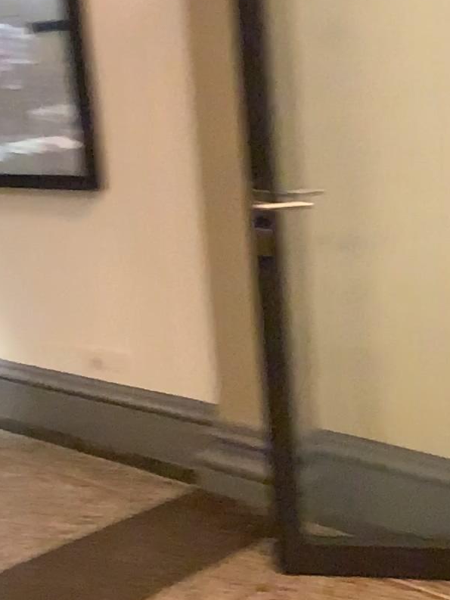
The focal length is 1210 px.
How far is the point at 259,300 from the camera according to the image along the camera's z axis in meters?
3.13

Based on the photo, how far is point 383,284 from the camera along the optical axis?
3489mm

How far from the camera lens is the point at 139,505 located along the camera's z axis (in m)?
3.89

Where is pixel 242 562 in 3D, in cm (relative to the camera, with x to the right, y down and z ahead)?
(5, 75, 342)

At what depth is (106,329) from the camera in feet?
14.4

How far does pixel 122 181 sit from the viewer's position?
4.16m

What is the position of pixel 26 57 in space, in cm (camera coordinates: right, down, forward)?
(-71, -87, 434)

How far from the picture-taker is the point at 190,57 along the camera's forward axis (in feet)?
12.0

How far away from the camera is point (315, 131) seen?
11.6ft

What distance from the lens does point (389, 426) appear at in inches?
141

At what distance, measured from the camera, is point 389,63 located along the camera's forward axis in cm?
331
